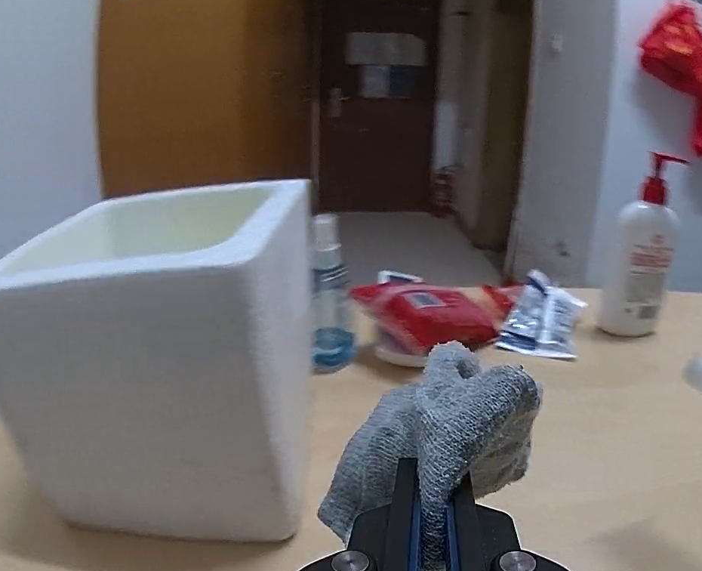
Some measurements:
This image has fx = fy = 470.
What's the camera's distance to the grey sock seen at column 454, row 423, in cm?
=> roughly 9.7 cm
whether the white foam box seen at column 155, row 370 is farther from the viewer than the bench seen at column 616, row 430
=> no
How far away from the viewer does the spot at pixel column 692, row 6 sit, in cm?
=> roughly 116.9 cm
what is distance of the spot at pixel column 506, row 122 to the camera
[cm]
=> roughly 276.8 cm
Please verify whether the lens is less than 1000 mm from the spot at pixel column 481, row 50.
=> no
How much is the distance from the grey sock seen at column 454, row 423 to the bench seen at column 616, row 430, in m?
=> roughly 0.277 m
